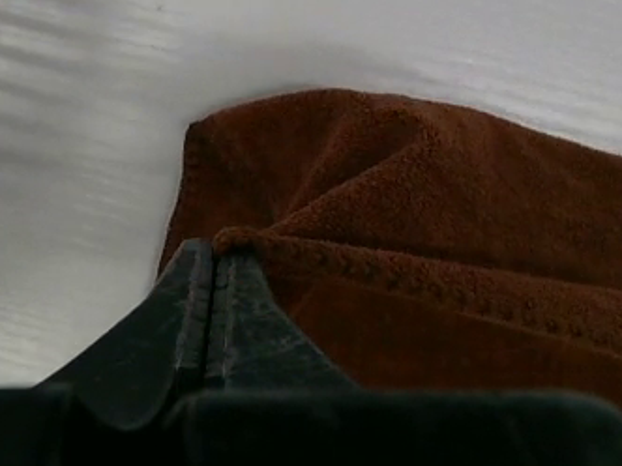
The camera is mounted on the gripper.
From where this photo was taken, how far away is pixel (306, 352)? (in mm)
Roughly 90 millimeters.
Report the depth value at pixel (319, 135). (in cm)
Roughly 22.9 centimeters.
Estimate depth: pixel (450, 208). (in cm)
Roughly 23.3 centimeters.
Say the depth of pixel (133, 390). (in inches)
Roughly 3.0 inches.
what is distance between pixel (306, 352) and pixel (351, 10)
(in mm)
Roughly 164 millimeters.
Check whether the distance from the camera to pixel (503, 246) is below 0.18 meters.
No.
